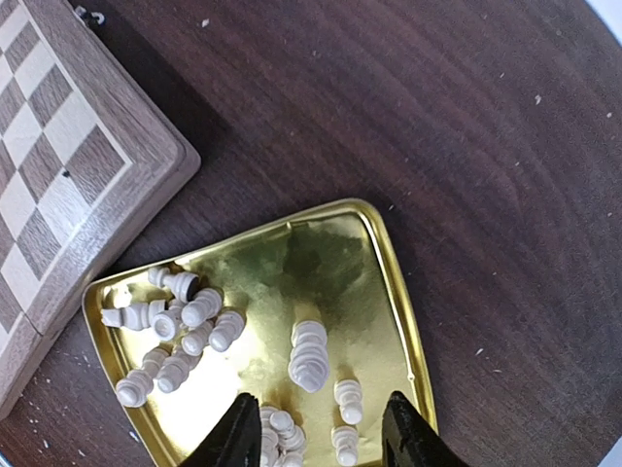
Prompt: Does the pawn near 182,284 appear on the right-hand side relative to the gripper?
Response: No.

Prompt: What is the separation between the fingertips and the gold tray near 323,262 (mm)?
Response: 89 millimetres.

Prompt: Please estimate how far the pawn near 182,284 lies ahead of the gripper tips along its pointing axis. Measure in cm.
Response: 6.9 centimetres.

